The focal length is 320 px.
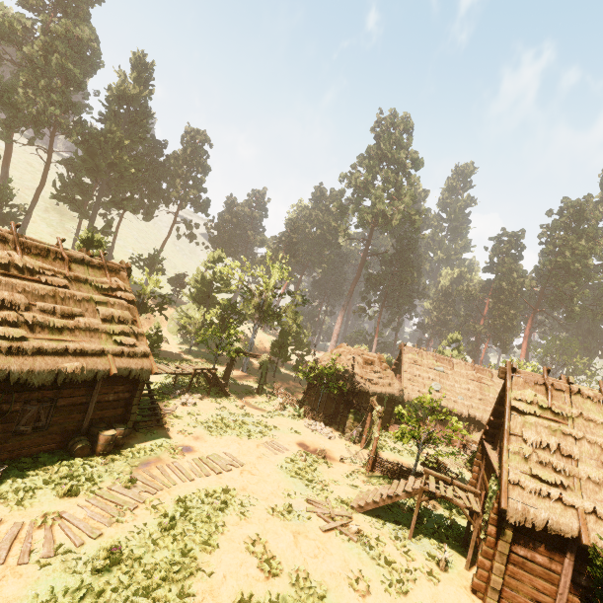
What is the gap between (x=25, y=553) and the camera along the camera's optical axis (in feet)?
26.2

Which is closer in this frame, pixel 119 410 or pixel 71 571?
pixel 71 571

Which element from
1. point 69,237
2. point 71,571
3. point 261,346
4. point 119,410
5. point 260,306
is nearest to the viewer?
point 71,571

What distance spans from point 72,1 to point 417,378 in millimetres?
69303

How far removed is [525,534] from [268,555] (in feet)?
27.7

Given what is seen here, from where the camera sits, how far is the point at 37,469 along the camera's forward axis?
1117 cm

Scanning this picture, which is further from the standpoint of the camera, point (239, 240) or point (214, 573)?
point (239, 240)

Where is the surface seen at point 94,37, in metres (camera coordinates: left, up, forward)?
(28.17, 35.88, 43.71)

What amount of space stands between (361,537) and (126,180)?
54.1 m

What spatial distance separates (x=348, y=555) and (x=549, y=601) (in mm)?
6222

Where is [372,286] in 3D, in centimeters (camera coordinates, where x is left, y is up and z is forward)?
(-1451, 301, 6400)

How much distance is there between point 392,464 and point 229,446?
9.36 m

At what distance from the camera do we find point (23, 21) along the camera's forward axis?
136ft

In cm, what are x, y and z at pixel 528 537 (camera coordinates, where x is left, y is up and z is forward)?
(-741, -768, 1012)

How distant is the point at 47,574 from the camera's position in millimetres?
7699

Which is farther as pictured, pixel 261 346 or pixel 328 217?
pixel 328 217

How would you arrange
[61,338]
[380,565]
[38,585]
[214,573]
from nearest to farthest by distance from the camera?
[38,585], [214,573], [380,565], [61,338]

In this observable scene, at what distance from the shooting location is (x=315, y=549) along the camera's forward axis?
11.0 metres

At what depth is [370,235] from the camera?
67457 mm

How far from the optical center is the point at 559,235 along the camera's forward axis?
58591 mm

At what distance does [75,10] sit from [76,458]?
61708 millimetres

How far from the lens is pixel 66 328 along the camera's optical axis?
1277 cm

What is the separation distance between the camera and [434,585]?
10.7 m
